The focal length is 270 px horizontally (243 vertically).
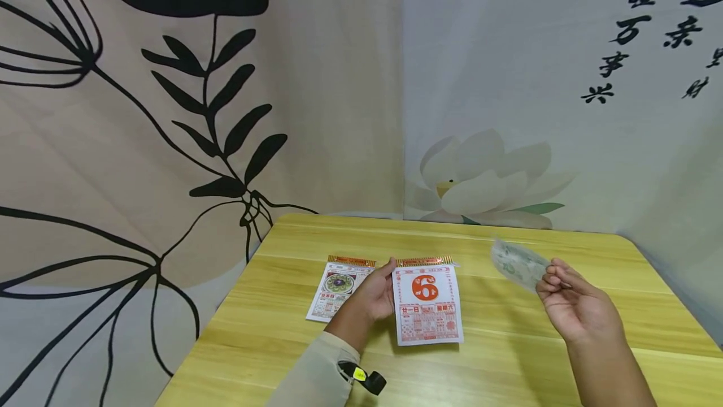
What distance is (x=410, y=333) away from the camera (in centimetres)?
49.4

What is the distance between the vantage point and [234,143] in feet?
2.041

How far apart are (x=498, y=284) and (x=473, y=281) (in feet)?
0.187

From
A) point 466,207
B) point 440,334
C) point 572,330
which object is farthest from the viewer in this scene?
point 466,207

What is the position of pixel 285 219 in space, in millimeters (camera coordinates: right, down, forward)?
(-255, 55, 848)

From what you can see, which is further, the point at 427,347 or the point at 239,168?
the point at 239,168

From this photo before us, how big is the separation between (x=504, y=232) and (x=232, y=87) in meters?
0.752

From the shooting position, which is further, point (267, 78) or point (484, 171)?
point (484, 171)

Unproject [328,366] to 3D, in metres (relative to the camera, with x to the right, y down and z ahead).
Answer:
(-0.056, 0.265, 0.400)

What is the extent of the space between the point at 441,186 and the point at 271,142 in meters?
0.459

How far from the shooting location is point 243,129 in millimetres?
623

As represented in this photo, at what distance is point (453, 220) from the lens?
80.4 centimetres

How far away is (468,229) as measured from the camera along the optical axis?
2.486 ft

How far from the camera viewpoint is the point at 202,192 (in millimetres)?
541

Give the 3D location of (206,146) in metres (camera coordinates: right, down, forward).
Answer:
(-0.324, -0.129, 0.548)

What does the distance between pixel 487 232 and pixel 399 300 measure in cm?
36.1

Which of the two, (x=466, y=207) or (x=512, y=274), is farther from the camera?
(x=466, y=207)

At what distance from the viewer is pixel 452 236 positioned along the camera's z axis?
2.392 feet

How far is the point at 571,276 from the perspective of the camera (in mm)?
404

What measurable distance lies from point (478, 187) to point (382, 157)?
26.8 centimetres

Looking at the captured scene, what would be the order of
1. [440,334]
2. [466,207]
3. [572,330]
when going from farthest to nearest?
[466,207], [440,334], [572,330]

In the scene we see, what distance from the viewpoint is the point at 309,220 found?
0.840 m

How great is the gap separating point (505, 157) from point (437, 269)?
1.099 ft
